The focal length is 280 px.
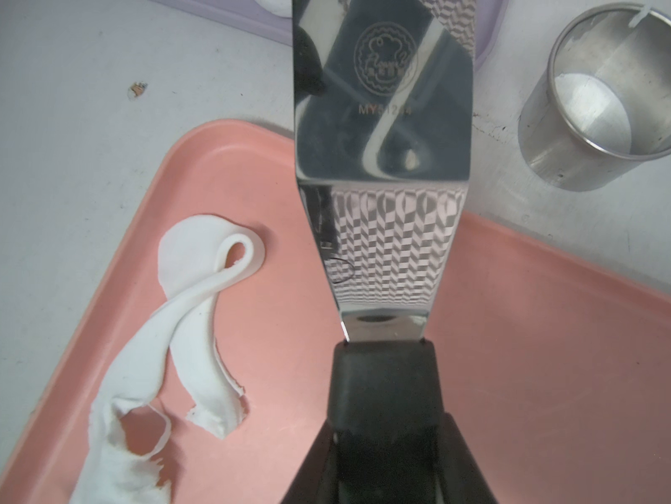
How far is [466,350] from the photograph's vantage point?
133 millimetres

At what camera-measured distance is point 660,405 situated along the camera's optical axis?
0.383ft

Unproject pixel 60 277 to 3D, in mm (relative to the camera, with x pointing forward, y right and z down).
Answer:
(171, -149, 13)

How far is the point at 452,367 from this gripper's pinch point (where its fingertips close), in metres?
0.059

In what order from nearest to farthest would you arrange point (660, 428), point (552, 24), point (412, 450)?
point (412, 450), point (660, 428), point (552, 24)

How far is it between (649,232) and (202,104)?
0.258 metres

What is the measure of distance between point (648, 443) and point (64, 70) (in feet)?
1.228

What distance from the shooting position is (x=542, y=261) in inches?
5.32

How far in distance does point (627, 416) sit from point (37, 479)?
0.288 m

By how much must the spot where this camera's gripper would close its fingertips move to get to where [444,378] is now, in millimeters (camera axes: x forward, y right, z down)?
(39, 39, 4)

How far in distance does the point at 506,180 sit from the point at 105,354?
0.230 meters

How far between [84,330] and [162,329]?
0.119 feet

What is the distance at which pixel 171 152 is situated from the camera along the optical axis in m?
0.165

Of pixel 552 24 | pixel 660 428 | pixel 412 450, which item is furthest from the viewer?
pixel 552 24

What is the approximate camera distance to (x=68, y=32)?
0.659ft

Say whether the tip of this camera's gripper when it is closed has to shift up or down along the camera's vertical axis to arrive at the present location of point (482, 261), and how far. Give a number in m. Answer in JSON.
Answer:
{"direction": "up", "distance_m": 0.049}

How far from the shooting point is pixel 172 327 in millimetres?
149

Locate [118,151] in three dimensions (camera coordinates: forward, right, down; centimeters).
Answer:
(18.1, -12.6, -5.4)

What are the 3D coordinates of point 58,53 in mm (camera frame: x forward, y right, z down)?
(199, -170, -114)

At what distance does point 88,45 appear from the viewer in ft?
0.647

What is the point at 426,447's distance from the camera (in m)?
0.070

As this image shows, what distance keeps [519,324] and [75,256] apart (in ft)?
0.792

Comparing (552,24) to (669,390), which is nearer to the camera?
(669,390)

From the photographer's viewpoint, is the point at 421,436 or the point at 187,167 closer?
the point at 421,436

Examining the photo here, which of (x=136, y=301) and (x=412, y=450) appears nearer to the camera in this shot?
(x=412, y=450)

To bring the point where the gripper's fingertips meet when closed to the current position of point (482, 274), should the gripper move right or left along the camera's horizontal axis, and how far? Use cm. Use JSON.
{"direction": "right", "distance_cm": 6.1}

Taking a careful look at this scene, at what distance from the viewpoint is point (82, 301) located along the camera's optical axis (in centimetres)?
16.7
